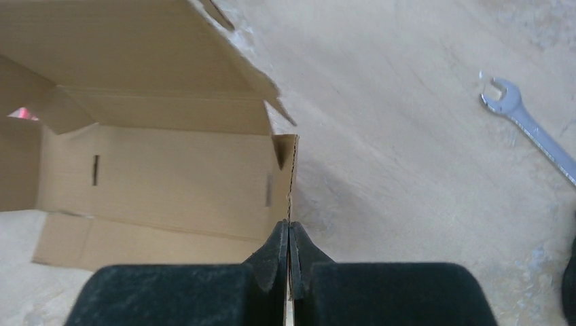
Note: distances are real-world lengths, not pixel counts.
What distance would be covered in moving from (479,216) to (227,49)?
0.813 feet

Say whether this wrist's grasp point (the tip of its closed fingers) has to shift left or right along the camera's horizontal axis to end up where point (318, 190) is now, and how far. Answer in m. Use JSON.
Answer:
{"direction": "right", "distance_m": 0.026}

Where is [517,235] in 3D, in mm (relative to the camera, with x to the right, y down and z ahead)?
(193, 60, 251)

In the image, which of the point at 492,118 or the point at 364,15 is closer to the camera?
the point at 492,118

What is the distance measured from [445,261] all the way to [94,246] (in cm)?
31.8

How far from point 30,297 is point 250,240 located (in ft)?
0.70

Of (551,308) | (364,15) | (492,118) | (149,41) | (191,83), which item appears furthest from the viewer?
(364,15)

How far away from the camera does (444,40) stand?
0.979 ft

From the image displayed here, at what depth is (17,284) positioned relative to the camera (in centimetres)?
27.4

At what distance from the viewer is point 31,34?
0.16m

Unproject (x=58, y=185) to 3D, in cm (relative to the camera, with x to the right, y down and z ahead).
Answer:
(-23.0, 1.9, 28.4)

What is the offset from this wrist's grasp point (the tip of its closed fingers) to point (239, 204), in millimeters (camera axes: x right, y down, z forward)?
(-45, -2, 115)

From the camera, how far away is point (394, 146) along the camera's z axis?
0.28 metres

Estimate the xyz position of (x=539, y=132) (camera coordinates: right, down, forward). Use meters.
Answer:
(0.225, -0.030, 0.266)

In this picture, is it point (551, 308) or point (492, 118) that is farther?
point (492, 118)

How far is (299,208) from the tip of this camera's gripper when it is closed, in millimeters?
124

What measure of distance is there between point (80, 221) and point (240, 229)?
160mm

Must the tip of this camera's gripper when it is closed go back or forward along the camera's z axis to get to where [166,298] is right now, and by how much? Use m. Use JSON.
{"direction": "back", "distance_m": 0.114}

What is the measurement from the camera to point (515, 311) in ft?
0.78

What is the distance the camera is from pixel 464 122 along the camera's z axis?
0.28 meters

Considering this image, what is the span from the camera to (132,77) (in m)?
0.18

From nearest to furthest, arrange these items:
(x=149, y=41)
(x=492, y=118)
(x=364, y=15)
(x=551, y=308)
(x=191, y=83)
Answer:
1. (x=149, y=41)
2. (x=191, y=83)
3. (x=551, y=308)
4. (x=492, y=118)
5. (x=364, y=15)

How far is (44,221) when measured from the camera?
0.29 metres

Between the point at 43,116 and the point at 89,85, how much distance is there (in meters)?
0.07

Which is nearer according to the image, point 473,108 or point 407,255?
point 407,255

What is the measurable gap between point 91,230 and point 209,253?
0.394 feet

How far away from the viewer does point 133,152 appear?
10.88 inches
